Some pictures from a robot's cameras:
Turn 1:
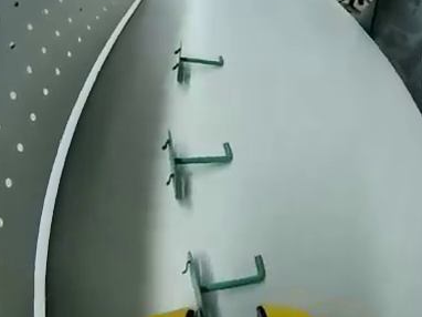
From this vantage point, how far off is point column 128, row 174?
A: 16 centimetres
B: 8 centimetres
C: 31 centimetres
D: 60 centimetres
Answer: A
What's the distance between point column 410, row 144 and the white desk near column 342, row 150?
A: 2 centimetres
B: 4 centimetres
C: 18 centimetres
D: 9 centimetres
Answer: D
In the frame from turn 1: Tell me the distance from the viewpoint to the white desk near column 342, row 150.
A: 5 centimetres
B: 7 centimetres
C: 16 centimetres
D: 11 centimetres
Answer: C
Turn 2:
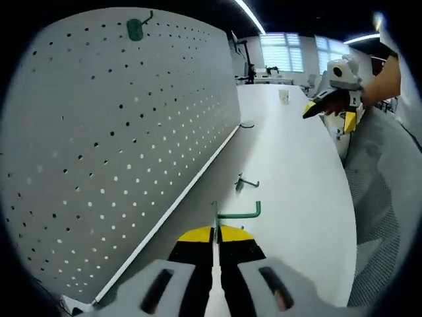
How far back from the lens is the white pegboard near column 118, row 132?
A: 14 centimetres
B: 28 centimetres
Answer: A
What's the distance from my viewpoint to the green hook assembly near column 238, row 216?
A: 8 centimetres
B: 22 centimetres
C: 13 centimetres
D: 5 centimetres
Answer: B
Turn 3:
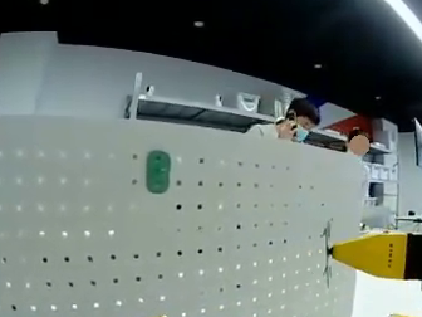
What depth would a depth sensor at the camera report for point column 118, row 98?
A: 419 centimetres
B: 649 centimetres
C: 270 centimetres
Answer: C
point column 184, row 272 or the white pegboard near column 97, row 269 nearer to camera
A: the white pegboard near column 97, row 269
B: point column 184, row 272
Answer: A
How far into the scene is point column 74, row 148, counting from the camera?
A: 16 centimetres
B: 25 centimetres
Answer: B
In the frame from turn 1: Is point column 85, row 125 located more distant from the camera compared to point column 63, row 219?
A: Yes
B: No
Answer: A
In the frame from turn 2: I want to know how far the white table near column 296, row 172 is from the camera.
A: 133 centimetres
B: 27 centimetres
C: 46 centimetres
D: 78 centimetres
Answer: B
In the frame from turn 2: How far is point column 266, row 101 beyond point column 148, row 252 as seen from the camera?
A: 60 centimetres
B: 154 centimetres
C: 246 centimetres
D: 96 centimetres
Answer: A
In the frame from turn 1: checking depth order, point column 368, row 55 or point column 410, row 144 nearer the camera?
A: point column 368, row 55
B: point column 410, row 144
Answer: B
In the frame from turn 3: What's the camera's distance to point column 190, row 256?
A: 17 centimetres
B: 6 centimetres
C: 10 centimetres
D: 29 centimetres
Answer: D
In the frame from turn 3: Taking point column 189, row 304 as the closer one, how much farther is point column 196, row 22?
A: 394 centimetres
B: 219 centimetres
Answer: B
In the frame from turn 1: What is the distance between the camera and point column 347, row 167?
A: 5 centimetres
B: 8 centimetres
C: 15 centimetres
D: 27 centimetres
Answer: C
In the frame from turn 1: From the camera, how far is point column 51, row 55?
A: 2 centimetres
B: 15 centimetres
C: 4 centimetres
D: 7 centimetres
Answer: B
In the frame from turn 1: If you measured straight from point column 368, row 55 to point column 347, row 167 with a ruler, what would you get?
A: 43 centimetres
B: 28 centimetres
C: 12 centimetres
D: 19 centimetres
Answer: D
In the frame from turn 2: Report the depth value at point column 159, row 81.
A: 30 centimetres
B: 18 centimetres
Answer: B
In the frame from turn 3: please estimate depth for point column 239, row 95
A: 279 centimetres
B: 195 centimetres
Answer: A
